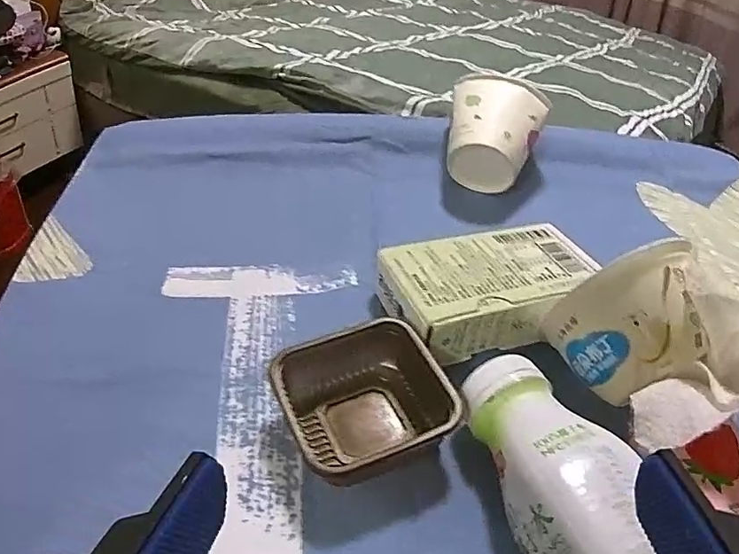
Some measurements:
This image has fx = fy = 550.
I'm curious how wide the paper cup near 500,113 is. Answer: 6.5cm
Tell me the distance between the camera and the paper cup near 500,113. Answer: The depth is 39.8cm.
